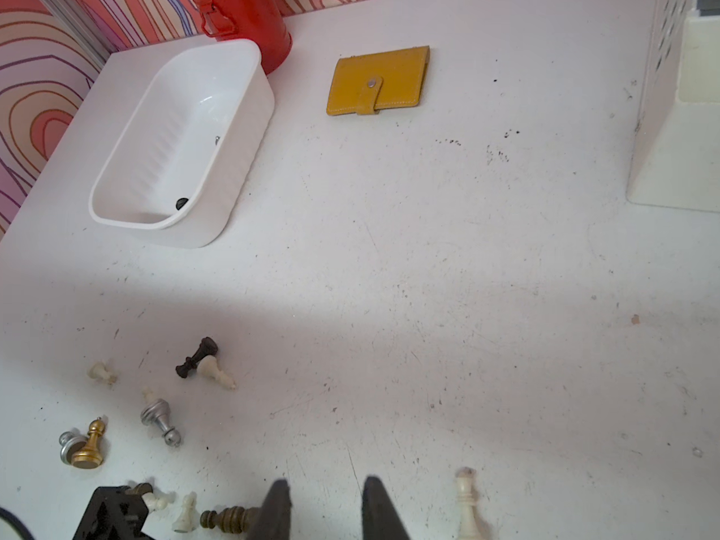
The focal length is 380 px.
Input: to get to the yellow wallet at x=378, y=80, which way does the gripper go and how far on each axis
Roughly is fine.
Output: 2 inches right, then 3 inches up, then 16 inches forward
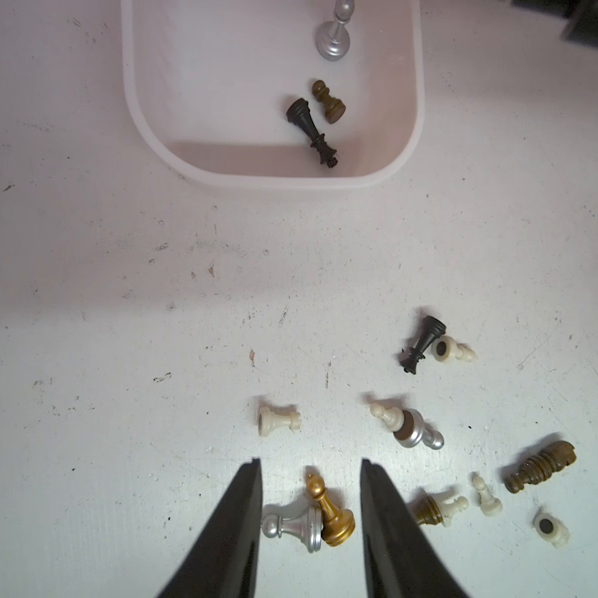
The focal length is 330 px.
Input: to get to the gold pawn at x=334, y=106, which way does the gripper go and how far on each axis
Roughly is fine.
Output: 1 inch right, then 4 inches up, then 8 inches forward
